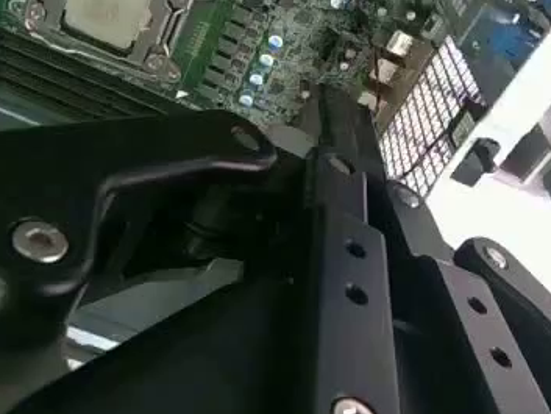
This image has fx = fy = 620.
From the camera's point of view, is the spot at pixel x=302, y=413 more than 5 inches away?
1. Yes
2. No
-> 2.
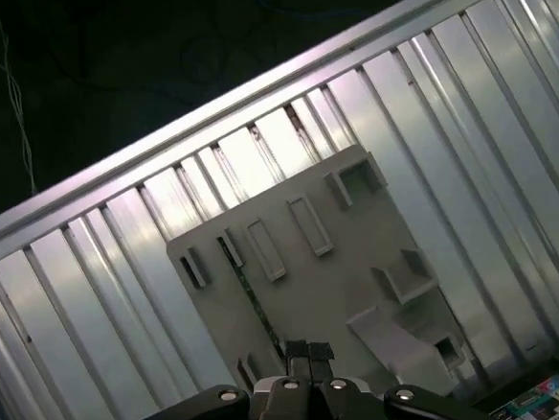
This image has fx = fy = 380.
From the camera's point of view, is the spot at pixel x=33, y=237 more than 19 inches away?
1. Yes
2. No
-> 2.
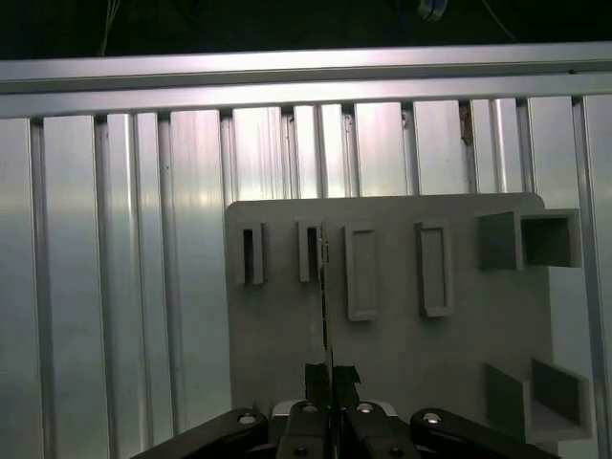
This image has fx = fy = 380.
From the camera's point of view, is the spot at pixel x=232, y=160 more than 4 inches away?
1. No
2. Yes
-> 2.
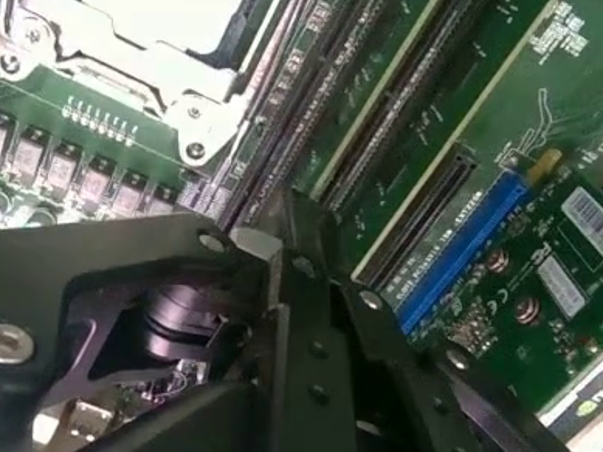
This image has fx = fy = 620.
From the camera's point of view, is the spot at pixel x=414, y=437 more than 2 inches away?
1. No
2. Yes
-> 2.
